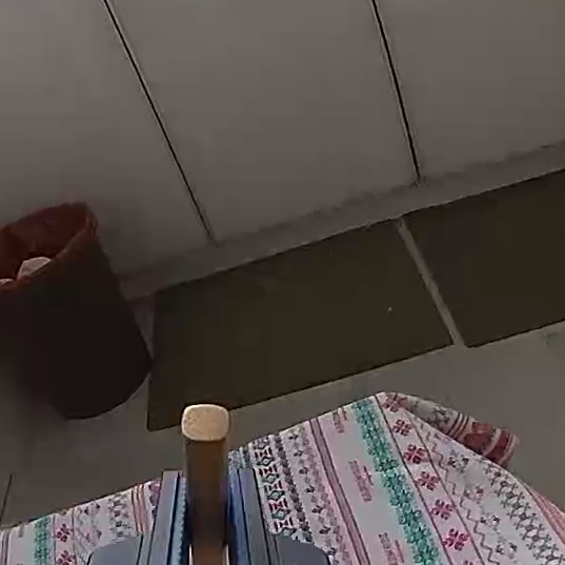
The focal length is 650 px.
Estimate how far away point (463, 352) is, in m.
0.904
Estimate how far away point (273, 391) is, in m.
0.992
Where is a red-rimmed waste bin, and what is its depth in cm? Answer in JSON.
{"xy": [64, 329], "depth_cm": 99.2}
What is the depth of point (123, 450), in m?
1.011
